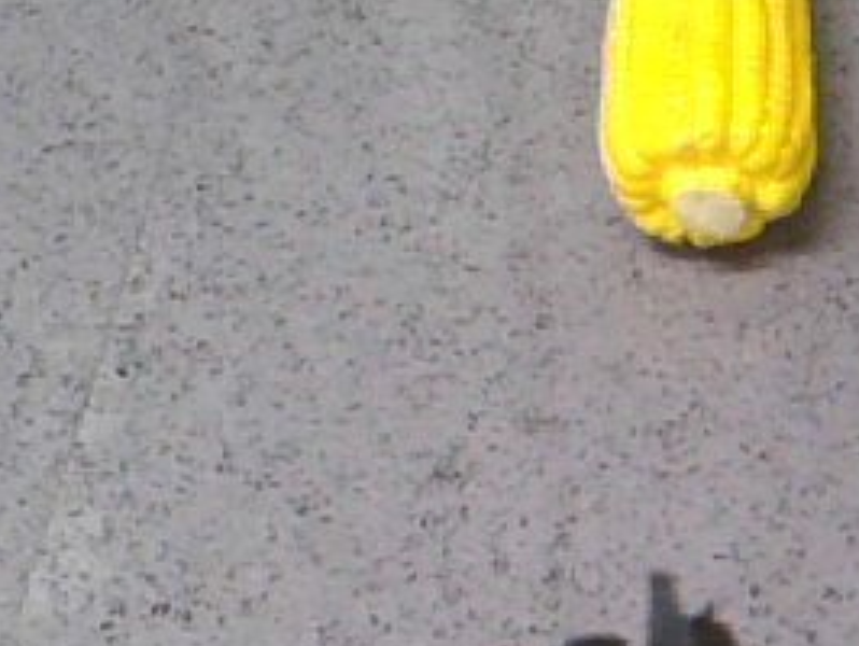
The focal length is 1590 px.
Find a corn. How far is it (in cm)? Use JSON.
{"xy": [705, 50], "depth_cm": 36.7}
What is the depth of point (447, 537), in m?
0.332
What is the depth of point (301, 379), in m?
0.362
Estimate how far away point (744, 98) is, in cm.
35.9
